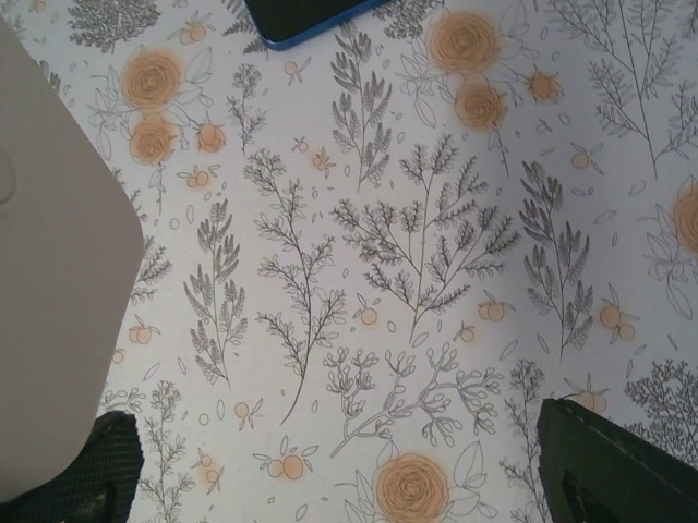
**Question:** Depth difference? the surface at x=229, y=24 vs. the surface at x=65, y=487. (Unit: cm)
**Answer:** 23 centimetres.

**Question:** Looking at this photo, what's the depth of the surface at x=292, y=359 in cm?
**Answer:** 26 centimetres.

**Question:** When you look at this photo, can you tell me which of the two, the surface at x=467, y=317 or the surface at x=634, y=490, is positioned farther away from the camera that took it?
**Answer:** The surface at x=467, y=317.

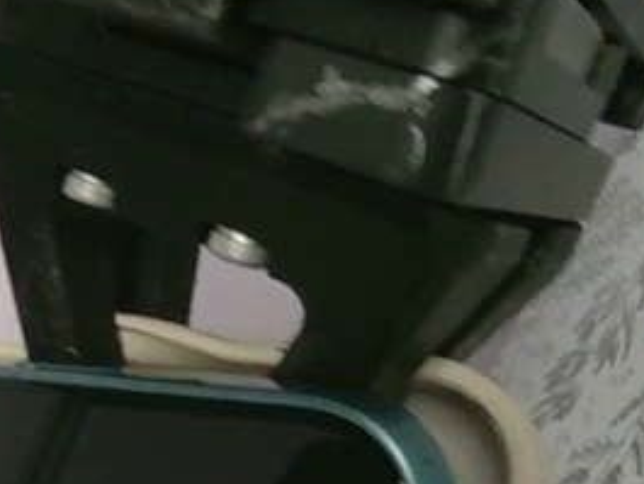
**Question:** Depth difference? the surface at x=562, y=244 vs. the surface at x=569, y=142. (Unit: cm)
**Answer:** 2 centimetres.

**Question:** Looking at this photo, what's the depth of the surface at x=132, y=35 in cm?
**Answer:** 12 centimetres.

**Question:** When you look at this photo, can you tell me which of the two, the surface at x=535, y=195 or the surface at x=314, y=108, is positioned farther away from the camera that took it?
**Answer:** The surface at x=535, y=195.

